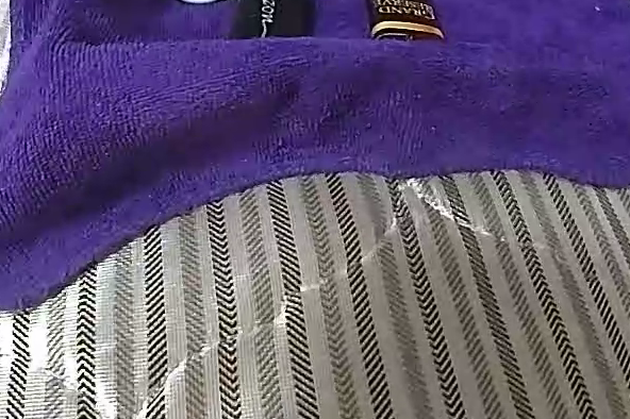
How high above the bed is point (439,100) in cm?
It's 2.6 centimetres up.
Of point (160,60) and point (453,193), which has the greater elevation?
Point (160,60) is higher.
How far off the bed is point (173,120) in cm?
Its height is 2.8 centimetres.
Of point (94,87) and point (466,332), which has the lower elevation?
Point (466,332) is lower.
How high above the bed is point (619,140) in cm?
Its height is 1.9 centimetres.
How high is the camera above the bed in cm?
It's 12.5 centimetres up.
